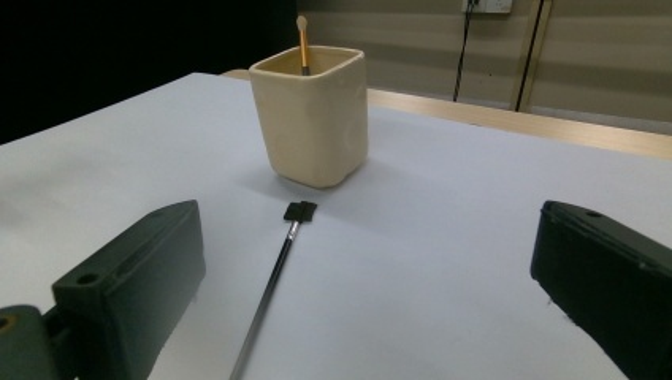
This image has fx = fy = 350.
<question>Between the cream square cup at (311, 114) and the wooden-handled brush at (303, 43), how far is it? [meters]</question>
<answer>Roughly 0.10 m.</answer>
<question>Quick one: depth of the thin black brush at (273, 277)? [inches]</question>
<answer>Roughly 10 in.</answer>
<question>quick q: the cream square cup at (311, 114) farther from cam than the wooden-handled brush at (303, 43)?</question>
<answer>No.</answer>
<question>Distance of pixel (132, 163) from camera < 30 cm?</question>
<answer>No.</answer>
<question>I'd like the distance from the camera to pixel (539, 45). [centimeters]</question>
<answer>Roughly 125 cm.</answer>
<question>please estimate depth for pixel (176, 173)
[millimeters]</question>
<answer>Roughly 379 mm.</answer>
